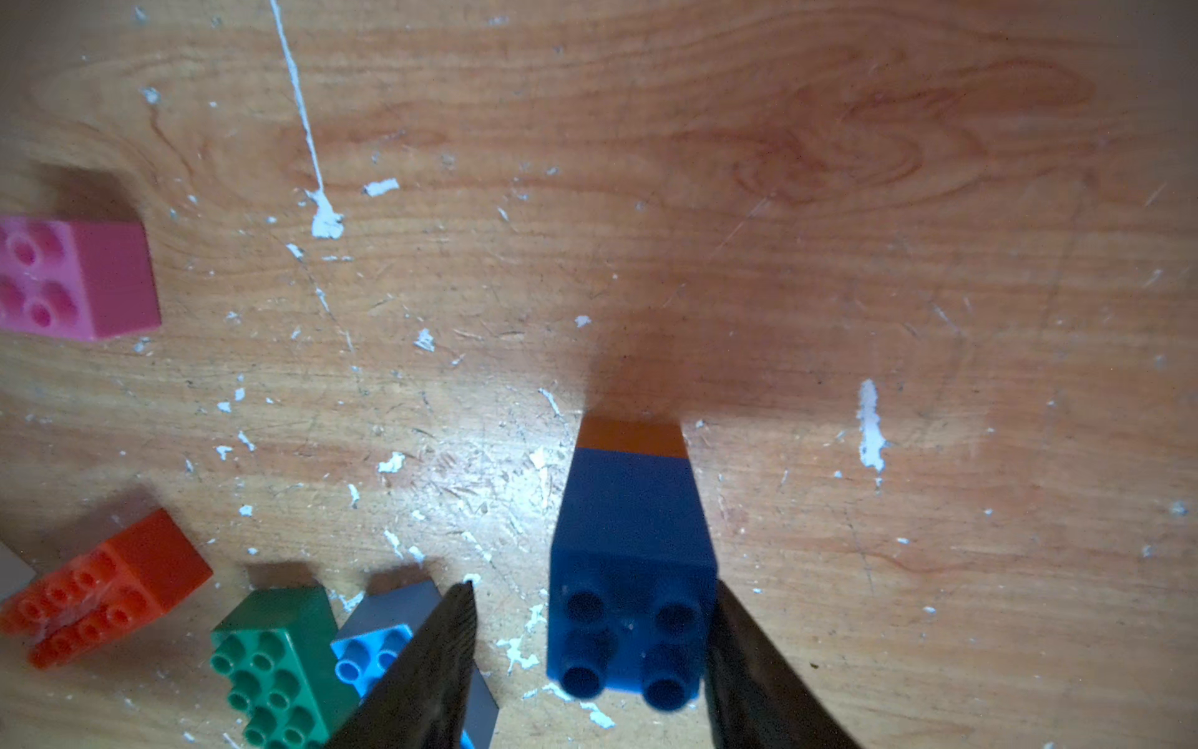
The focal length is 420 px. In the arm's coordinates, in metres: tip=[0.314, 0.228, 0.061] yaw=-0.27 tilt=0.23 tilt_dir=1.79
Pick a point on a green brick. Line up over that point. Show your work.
Green brick: pixel (276, 659)
Spot straight below the gripper: (589, 604)
Error right in the picture ≈ -0.112 m
Error up in the picture ≈ -0.058 m
Picture right, in the arm's axes = (cos(yaw), sin(yaw)) = (cos(-0.27), sin(-0.27)) = (0.964, -0.267)
Picture up, in the arm's axes = (-sin(yaw), cos(yaw)) = (0.267, 0.964)
Move = error right × picture right + error up × picture up = -0.112 × (0.964, -0.267) + (-0.058) × (0.267, 0.964) = (-0.123, -0.026) m
Goal = tip + move = (0.314, 0.228) + (-0.123, -0.026) = (0.191, 0.202) m
Length of the move = √((-0.123)² + (-0.026)²) = 0.126 m
Lined up before moving (within 0.02 m)? 0.126 ≥ 0.02, so no
